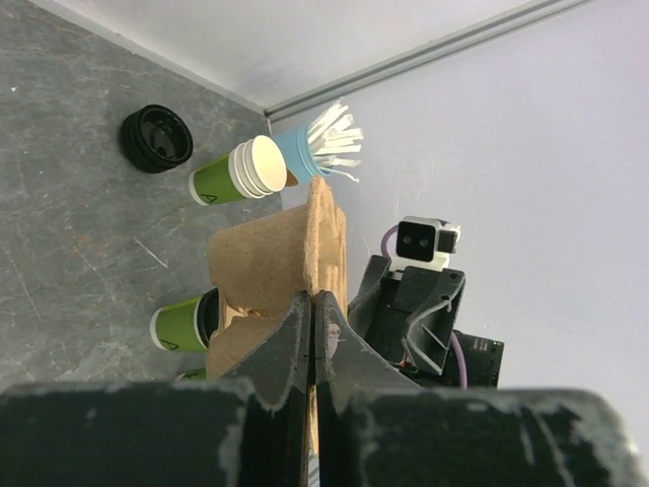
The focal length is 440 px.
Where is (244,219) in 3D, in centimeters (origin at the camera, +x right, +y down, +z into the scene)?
(-15.1, -4.5, 83.3)

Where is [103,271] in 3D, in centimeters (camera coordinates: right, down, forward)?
(-27.9, 3.5, 54.9)

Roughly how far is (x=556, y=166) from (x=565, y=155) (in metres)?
0.023

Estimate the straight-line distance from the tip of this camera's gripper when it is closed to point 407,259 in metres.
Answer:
0.335

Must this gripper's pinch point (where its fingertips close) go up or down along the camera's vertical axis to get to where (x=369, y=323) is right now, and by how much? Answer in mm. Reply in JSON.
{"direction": "down", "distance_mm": 55}

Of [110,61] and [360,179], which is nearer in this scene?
[110,61]

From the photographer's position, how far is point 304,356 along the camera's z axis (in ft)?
0.300

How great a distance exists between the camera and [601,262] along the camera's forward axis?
2.397ft

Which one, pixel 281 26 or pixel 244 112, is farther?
pixel 244 112

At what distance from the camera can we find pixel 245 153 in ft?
2.127

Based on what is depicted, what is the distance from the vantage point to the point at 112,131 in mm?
601

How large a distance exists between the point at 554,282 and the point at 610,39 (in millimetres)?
420

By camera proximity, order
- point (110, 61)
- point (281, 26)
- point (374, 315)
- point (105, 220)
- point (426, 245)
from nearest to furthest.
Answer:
point (374, 315)
point (426, 245)
point (105, 220)
point (110, 61)
point (281, 26)

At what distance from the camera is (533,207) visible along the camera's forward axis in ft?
2.553

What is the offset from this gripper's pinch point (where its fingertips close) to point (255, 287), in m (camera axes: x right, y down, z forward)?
(-0.025, -0.001, 0.030)

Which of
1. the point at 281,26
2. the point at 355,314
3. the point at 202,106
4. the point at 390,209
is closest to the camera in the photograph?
the point at 355,314

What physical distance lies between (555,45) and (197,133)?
2.126 feet

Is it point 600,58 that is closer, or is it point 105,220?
point 105,220

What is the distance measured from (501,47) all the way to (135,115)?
25.71 inches

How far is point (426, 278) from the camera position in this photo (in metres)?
0.431

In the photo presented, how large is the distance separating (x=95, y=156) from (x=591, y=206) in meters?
0.772

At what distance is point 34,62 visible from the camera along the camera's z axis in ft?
1.711

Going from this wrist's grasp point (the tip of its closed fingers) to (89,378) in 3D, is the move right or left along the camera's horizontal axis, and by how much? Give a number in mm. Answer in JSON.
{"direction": "left", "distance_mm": 271}

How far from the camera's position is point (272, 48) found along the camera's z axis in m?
0.776

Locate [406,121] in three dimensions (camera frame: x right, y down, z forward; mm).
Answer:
(164, -246, 886)

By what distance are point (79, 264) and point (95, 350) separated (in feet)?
0.345

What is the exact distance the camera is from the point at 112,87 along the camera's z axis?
0.616 metres
